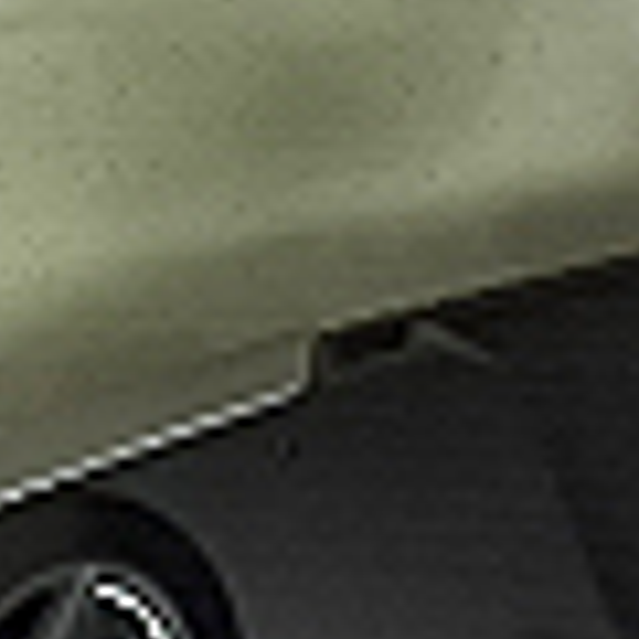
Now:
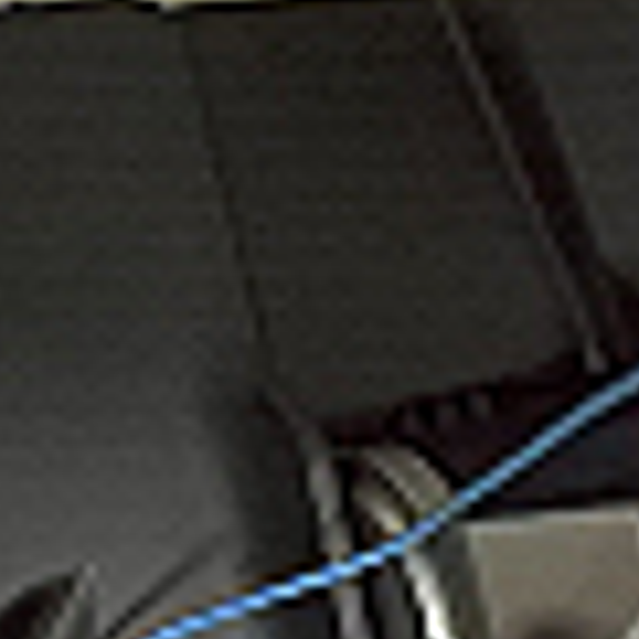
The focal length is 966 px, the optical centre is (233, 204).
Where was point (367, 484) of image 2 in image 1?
out of view
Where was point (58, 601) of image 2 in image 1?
on the gripper
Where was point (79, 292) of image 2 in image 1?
out of view
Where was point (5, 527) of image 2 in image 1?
out of view
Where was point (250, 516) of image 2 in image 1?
out of view
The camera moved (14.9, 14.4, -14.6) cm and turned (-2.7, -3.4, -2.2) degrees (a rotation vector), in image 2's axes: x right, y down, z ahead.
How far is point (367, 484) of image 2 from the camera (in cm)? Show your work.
Same point in image 1: out of view, so can't triangulate
Estimated depth ≈ 37.1 cm
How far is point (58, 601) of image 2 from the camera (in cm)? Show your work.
Same point in image 1: it moves with the camera, so can't triangulate
Estimated depth ≈ 12.0 cm
